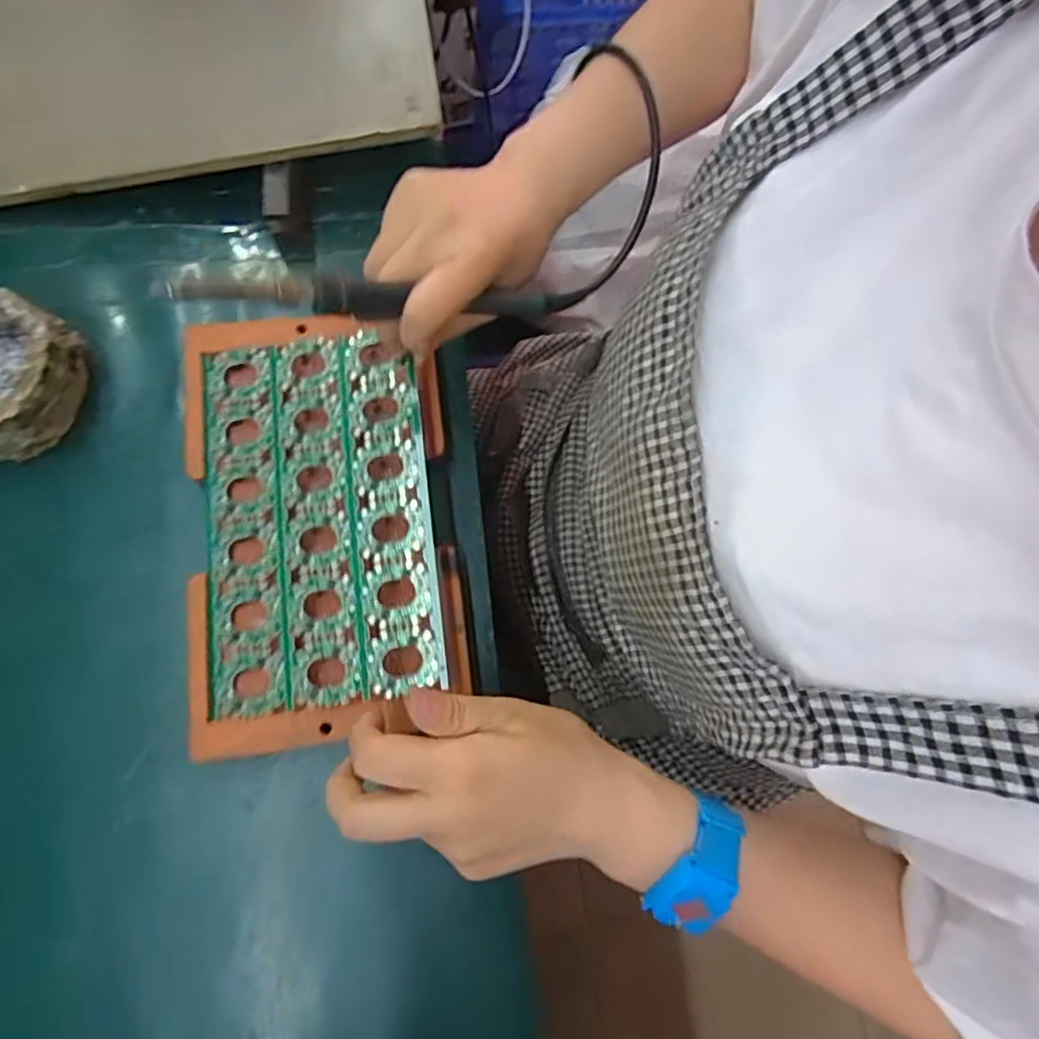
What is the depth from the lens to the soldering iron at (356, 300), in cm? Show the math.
Opposite edges: (167, 283), (542, 313)
Actual size parallel to the image plane ≈ 17.3 cm
Apparent size = √((542 - 167)² + (313 - 283)²) = 376 px
Focal length ≈ 640 px
Depth = focal length · actual size / apparent size = 640 · 17.3 / 376 = 29.4 cm
